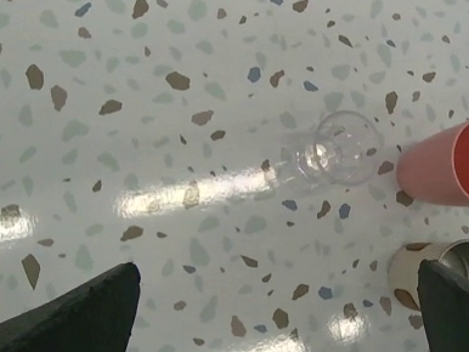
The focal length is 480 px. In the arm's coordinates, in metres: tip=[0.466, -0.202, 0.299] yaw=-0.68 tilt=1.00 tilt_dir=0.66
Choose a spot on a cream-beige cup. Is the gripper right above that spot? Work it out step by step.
Cream-beige cup: pixel (465, 257)
Going straight down, the gripper lands at: (179, 253)
Offset right in the image ≈ 0.260 m
Offset up in the image ≈ -0.003 m
Image right, in the arm's axes = (cos(yaw), sin(yaw)) = (cos(-0.68), sin(-0.68)) = (0.778, -0.629)
Image up, in the arm's axes = (-sin(yaw), cos(yaw)) = (0.629, 0.778)
Move = offset right · image right + offset up · image up = 0.260 · (0.778, -0.629) + (-0.003) · (0.629, 0.778) = (0.200, -0.166) m
New position = tip + move = (0.466, -0.202) + (0.200, -0.166) = (0.666, -0.368) m
Length of the move = √(0.200² + (-0.166)²) = 0.260 m
Lined up (within 0.02 m)? 0.260 ≥ 0.02, so no
